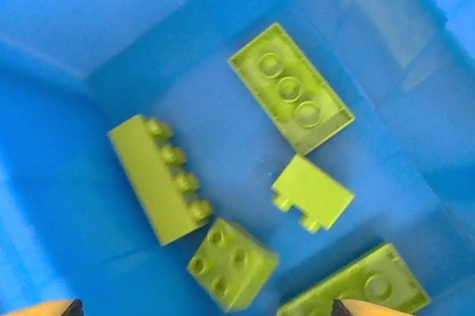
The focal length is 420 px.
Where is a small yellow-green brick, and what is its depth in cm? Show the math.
Pixel: (232, 262)
Endpoints: (200, 245), (260, 289)
Apparent size = √((260 − 200)² + (289 − 245)²) = 74 px
Physical size ≈ 3.7 cm
Distance = focal length × physical size / apparent size = 420 × 3.7 / 74 = 21.0 cm
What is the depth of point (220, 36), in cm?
23.4
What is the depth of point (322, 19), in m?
0.206
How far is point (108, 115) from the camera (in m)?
0.248
